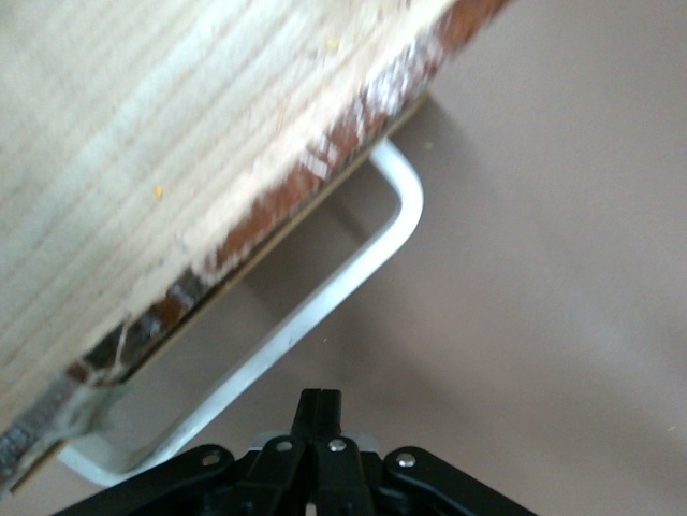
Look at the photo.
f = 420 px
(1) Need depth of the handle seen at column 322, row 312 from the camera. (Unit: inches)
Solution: 6.0 in
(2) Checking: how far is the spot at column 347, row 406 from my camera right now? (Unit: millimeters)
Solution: 310 mm
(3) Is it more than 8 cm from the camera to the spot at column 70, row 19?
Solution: Yes
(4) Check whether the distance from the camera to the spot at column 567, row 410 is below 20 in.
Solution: Yes
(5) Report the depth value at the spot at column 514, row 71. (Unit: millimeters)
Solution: 265 mm
